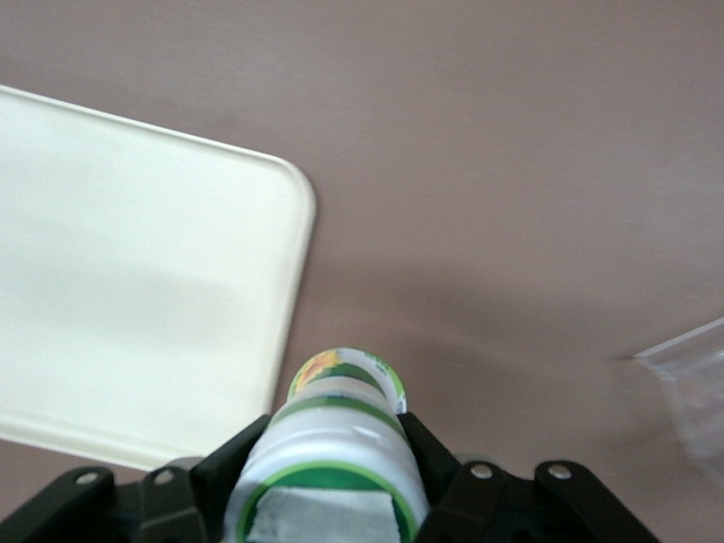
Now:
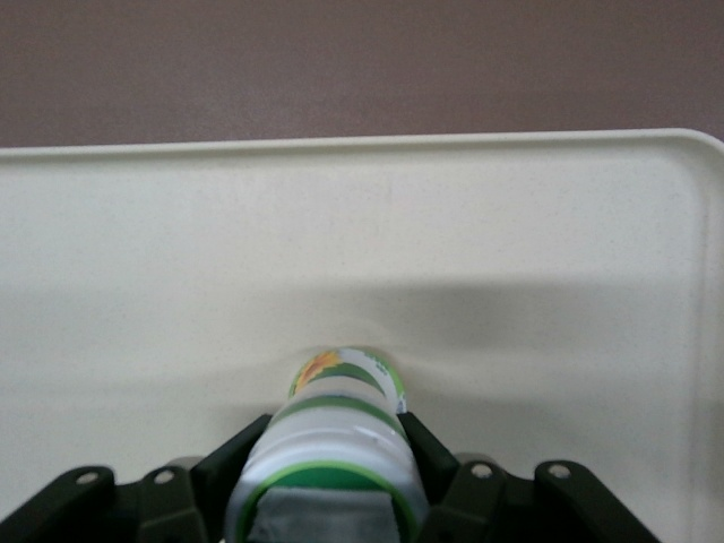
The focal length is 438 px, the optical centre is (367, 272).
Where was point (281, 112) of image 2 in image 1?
[61, 80]
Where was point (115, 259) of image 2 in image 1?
out of view
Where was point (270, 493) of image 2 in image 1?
moved
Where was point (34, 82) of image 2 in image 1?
out of view
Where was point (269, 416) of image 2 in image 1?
on the gripper
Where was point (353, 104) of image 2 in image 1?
[106, 88]
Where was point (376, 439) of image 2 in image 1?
moved
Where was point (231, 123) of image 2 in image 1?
[28, 77]
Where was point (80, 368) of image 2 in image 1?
out of view
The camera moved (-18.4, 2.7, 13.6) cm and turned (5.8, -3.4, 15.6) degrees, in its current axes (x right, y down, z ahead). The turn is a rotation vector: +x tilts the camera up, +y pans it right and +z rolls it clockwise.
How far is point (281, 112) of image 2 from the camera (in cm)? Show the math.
Match in image 1: (61, 80)
Lens distortion: small
With the camera's turn undone = (61, 80) rotated by (-5.8, 3.4, -15.6) degrees = (74, 215)
Disparity in x = 74 - 281 = -207 px
Pixels from centre = 74 - 367 = -293 px
Depth = (focal length * move right - pixels from centre * move ahead) / disparity = (438 * (-18.4) - (-293) * 13.6) / (-207) = (-8059.2 - (-3984.8)) / (-207) = -4074.4 / (-207) = 19.7 cm
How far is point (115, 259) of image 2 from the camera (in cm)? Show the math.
Match in image 1: out of view, so can't triangulate
Depth ≈ 19.8 cm
